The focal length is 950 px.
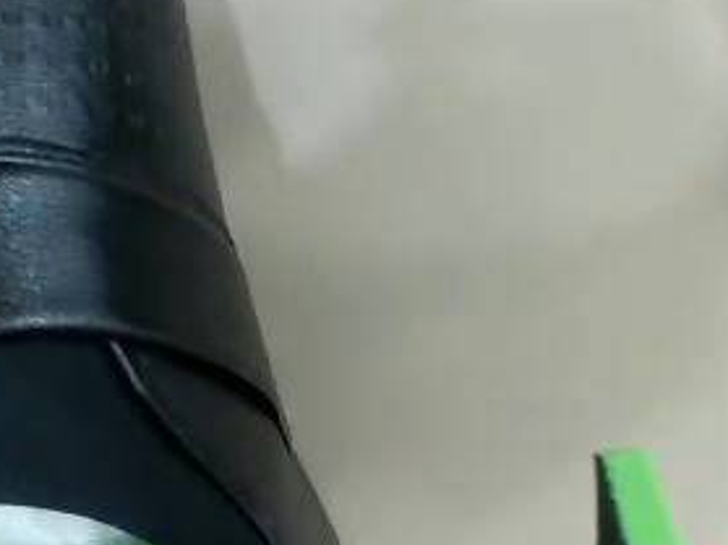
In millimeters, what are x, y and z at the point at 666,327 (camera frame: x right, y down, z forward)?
(66, 12, 201)

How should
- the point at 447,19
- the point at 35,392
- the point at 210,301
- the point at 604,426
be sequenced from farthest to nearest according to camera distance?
1. the point at 604,426
2. the point at 447,19
3. the point at 210,301
4. the point at 35,392

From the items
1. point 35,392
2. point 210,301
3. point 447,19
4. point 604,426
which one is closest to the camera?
point 35,392

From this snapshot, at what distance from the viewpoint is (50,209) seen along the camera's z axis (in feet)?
0.367

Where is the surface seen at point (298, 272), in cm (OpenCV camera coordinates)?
(-1.3, 0.0, 19.4)

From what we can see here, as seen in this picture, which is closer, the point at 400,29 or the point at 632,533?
the point at 632,533

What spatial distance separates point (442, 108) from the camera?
18.5 cm

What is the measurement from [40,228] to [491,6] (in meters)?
0.105

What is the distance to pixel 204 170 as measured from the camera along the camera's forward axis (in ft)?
0.463

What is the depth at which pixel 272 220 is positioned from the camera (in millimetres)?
191

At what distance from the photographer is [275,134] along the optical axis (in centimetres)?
18.5

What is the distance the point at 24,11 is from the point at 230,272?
4.6 centimetres

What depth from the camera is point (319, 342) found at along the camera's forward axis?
19.9cm

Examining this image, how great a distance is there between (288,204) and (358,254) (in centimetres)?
1.8

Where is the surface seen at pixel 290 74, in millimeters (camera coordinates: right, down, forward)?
(-14, -39, 182)

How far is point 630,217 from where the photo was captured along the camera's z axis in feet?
0.634

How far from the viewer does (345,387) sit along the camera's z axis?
202mm

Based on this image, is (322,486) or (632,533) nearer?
(632,533)

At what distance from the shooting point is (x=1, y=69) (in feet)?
0.376

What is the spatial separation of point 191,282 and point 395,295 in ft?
0.266

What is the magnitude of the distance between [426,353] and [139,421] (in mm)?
102

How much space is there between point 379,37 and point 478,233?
0.045m
